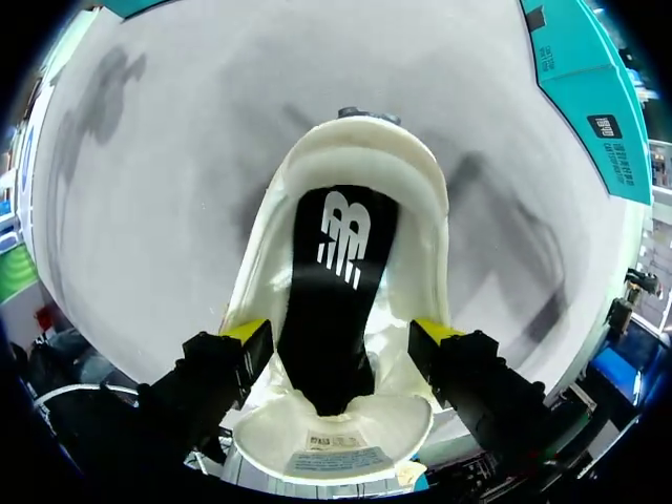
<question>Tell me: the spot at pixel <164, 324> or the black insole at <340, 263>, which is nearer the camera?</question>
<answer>The black insole at <340, 263>.</answer>
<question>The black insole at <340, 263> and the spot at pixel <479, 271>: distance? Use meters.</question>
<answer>0.152 m.</answer>
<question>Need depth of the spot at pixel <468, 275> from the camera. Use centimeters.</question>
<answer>19.2 cm.</answer>
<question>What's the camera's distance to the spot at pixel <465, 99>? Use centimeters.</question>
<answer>15.2 cm.</answer>
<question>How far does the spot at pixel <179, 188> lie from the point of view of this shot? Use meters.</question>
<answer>0.155 m.</answer>
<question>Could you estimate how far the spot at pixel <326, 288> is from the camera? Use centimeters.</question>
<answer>13.5 cm.</answer>
